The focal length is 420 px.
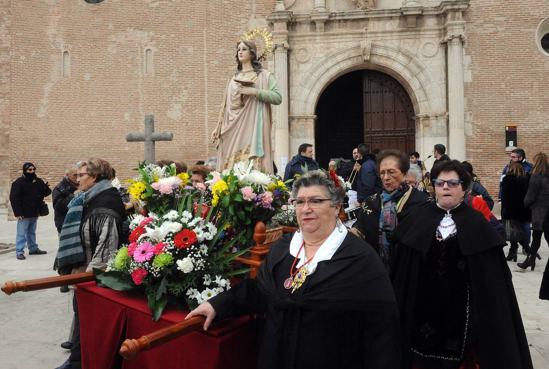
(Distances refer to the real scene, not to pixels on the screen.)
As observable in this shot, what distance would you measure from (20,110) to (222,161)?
42.8ft

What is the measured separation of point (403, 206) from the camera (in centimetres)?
322

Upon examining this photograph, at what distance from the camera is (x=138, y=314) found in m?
2.53

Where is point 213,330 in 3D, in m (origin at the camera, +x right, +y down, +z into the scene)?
(-0.32, 0.77, 2.20)

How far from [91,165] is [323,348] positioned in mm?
2742

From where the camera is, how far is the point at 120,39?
1409cm

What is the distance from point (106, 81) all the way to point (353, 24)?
830 cm

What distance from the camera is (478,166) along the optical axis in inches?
496

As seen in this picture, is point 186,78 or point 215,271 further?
point 186,78

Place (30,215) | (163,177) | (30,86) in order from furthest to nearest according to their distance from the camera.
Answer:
(30,86) → (30,215) → (163,177)

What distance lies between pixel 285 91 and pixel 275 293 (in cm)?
1075

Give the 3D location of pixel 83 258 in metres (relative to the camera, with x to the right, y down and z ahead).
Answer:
(-1.66, 0.64, 3.65)

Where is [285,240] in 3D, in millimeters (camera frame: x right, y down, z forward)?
(61, 317, 2363)

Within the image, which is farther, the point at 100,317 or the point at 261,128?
the point at 261,128

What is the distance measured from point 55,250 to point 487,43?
12804 millimetres

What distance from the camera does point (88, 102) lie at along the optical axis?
14258 millimetres

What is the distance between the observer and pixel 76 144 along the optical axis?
1443 centimetres

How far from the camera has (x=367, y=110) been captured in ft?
43.5

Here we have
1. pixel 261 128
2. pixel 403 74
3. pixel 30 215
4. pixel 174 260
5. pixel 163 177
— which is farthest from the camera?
pixel 403 74

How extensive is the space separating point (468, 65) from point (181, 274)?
12.4 metres

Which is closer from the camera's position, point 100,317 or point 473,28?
point 100,317

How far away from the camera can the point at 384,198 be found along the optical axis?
11.0 ft

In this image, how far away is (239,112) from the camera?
16.1 feet
